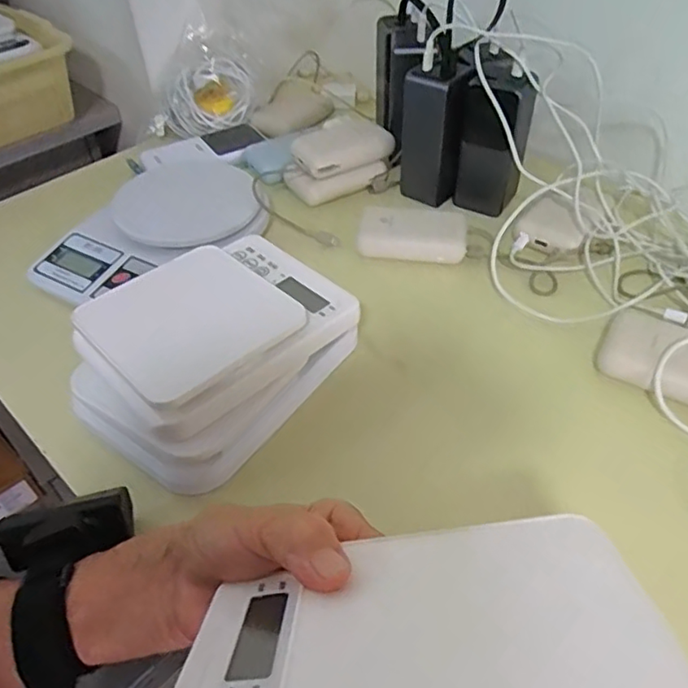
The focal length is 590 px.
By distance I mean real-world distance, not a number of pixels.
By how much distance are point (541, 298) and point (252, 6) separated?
0.53 m

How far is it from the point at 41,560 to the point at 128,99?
752 mm

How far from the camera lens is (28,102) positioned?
806 mm

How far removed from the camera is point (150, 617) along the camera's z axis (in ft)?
0.98

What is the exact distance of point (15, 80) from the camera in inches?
30.90

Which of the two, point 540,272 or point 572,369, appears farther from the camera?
point 540,272

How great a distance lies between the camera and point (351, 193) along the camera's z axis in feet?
2.12

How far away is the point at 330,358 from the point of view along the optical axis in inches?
18.12

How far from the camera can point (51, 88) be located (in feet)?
2.67

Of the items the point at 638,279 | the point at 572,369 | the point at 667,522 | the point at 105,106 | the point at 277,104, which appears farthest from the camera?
the point at 105,106

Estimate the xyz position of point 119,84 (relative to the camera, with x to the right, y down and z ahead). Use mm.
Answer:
(-324, -375, 860)

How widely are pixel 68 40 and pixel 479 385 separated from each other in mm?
693

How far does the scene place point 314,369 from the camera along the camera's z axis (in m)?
0.45

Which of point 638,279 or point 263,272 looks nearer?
point 263,272

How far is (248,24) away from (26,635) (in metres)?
0.72

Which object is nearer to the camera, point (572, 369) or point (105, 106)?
point (572, 369)

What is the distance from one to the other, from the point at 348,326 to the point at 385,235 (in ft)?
0.46

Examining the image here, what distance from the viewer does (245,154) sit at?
2.280 feet

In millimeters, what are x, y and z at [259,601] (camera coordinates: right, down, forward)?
(-38, 114, 263)

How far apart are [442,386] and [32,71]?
726mm

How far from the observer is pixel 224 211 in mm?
585

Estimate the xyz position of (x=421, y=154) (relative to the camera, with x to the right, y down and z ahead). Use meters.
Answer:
(0.078, -0.190, 0.598)

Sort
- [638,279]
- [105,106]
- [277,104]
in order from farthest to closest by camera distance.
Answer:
[105,106] > [277,104] > [638,279]
